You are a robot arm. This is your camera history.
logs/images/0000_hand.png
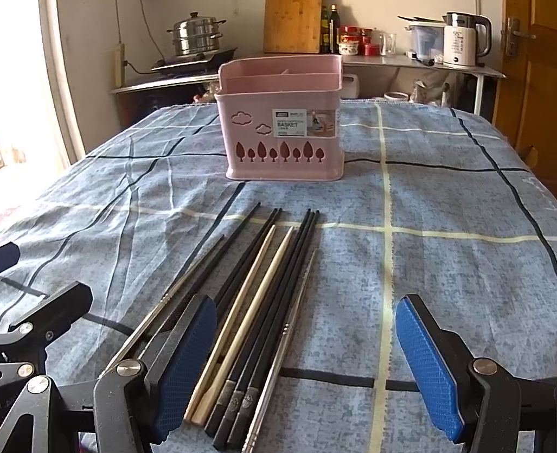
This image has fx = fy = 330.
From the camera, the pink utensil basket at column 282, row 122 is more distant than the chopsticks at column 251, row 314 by 13.6 centimeters.
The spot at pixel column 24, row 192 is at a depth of 223.8 centimeters.
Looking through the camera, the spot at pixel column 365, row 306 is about 23.0 centimeters away.
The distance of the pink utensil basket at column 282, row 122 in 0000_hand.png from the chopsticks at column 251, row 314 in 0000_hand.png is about 22.8 centimeters.
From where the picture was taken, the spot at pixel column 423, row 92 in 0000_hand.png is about 143.0 centimeters away.
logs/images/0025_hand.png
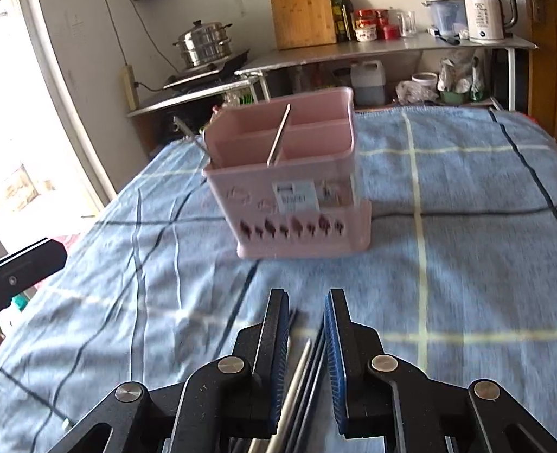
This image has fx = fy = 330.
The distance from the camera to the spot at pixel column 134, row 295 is 36.5 centimeters.
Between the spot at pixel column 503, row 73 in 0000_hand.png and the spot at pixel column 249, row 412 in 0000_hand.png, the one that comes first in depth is the spot at pixel column 249, row 412 in 0000_hand.png.
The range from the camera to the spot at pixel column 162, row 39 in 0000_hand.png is 174.4 centimeters.
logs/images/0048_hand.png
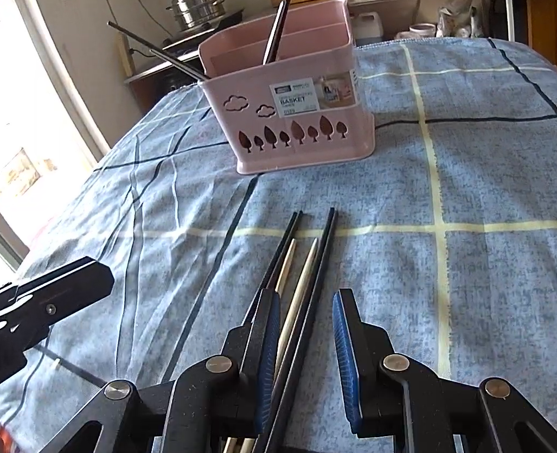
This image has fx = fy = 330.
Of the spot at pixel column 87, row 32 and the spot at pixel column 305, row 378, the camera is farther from the spot at pixel column 87, row 32.
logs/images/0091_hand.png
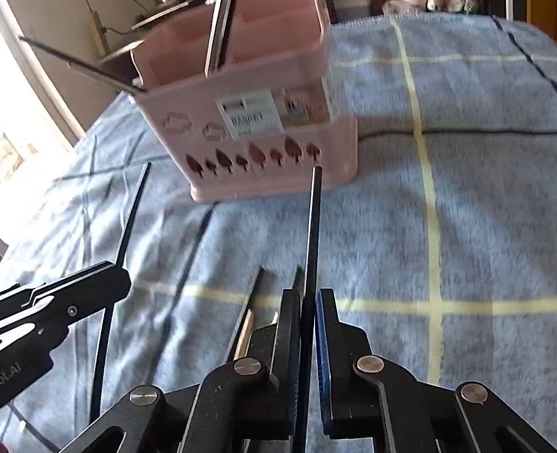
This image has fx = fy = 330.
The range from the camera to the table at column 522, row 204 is 17.6 centimeters.
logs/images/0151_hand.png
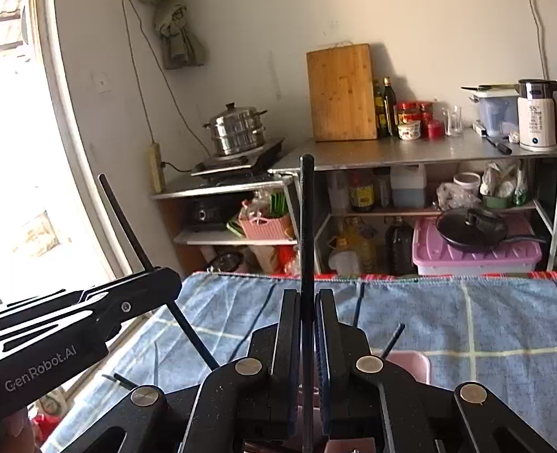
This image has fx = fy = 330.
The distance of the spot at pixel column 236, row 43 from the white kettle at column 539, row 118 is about 144.3 centimeters.
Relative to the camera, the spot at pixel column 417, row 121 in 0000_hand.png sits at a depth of 55.5 centimeters.
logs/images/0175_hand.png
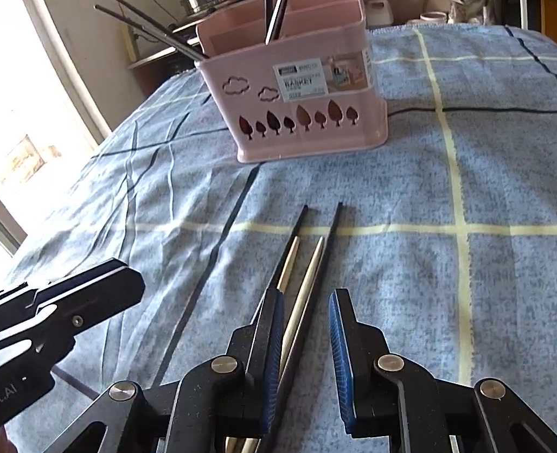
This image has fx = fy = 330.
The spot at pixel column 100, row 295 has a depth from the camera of 13.2 centimeters.
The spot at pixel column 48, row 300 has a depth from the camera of 13.2 centimeters.
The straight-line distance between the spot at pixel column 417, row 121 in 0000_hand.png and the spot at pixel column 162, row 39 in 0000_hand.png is 181.5 centimeters.
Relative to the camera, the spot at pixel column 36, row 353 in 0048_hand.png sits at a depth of 25.2 centimeters.
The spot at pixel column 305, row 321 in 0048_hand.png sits 20.0 centimeters from the camera.
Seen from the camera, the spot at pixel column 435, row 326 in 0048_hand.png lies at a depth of 16.7 centimeters.
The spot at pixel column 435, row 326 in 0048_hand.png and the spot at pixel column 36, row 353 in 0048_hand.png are 35.1 centimeters apart.
